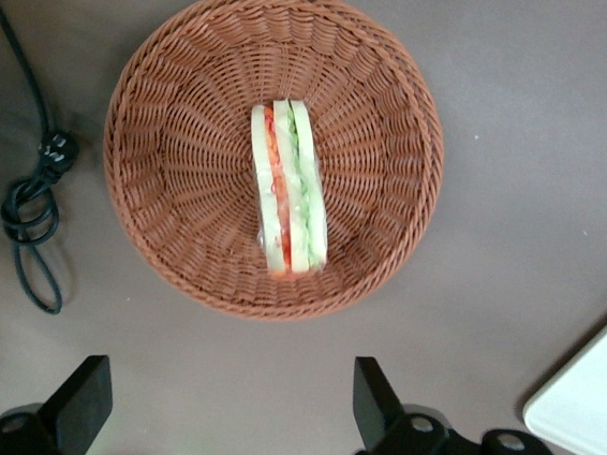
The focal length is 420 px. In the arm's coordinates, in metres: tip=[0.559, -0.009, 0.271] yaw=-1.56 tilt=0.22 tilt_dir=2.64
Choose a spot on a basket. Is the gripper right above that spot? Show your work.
Basket: pixel (151, 126)
Where the gripper would land: (273, 219)
Error right in the image ≈ -0.120 m
Error up in the image ≈ 0.060 m
Image right, in the arm's axes = (cos(yaw), sin(yaw)) = (cos(-1.56), sin(-1.56)) = (0.011, -1.000)
Image up, in the arm's axes = (-sin(yaw), cos(yaw)) = (1.000, 0.011)
Move = error right × image right + error up × image up = -0.120 × (0.011, -1.000) + 0.060 × (1.000, 0.011) = (0.059, 0.121) m
Target = tip + move = (0.559, -0.009) + (0.059, 0.121) = (0.618, 0.112) m
Length of the move = √(0.059² + 0.121²) = 0.135 m
Lined up (within 0.02 m)? 0.135 ≥ 0.02, so no
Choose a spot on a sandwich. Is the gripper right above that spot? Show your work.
Sandwich: pixel (289, 187)
Where the gripper would land: (273, 219)
Error right in the image ≈ 0.011 m
Error up in the image ≈ 0.022 m
Image right, in the arm's axes = (cos(yaw), sin(yaw)) = (cos(-1.56), sin(-1.56)) = (0.011, -1.000)
Image up, in the arm's axes = (-sin(yaw), cos(yaw)) = (1.000, 0.011)
Move = error right × image right + error up × image up = 0.011 × (0.011, -1.000) + 0.022 × (1.000, 0.011) = (0.022, -0.011) m
Target = tip + move = (0.559, -0.009) + (0.022, -0.011) = (0.581, -0.020) m
Length of the move = √(0.022² + (-0.011)²) = 0.025 m
Lined up (within 0.02 m)? 0.025 ≥ 0.02, so no
